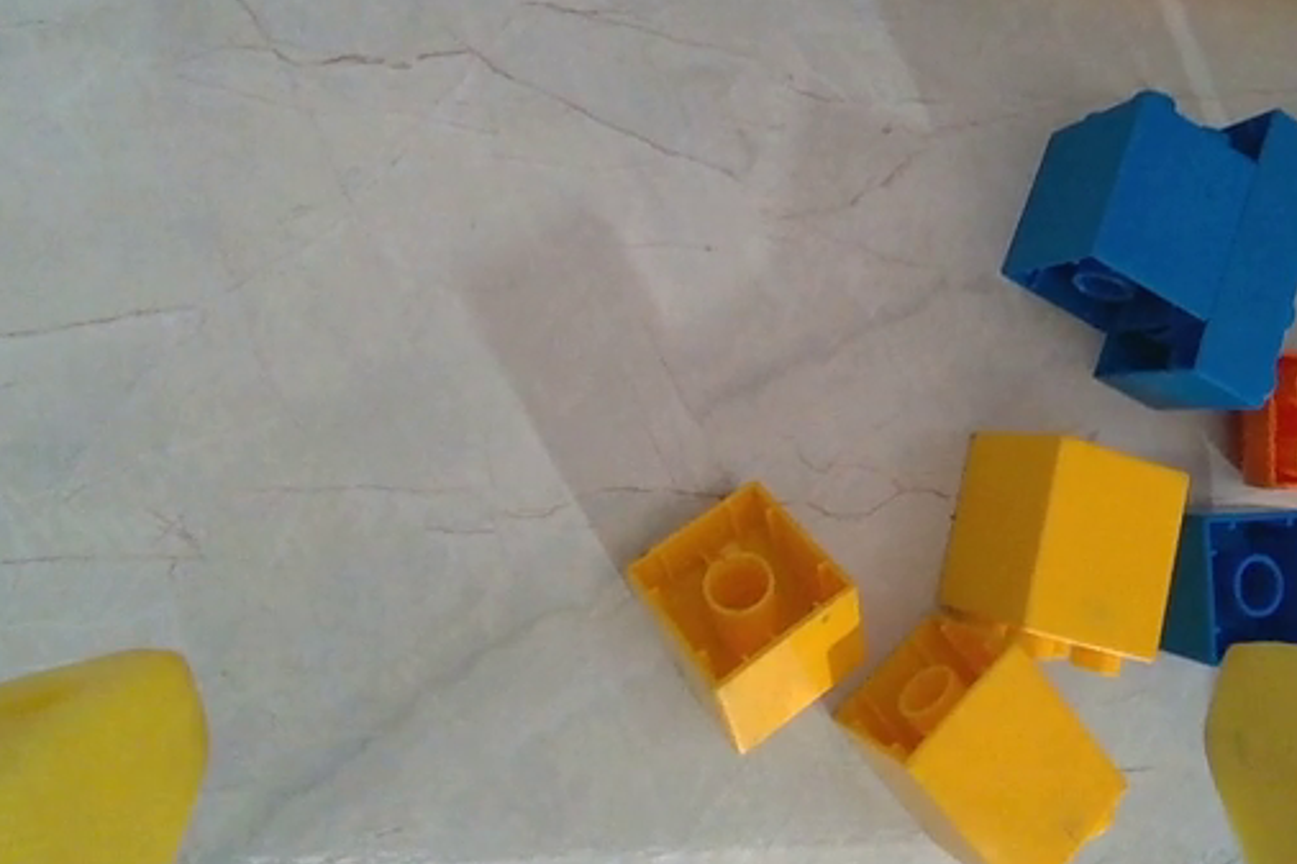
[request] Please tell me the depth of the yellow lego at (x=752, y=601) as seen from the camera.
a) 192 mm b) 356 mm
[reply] a
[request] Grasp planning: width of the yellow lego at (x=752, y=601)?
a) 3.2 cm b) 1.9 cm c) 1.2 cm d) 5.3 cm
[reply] a
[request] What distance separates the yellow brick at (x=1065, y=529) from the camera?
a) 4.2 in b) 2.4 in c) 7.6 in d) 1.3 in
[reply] c
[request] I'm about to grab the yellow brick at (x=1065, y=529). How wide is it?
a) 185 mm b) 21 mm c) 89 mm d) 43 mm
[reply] d
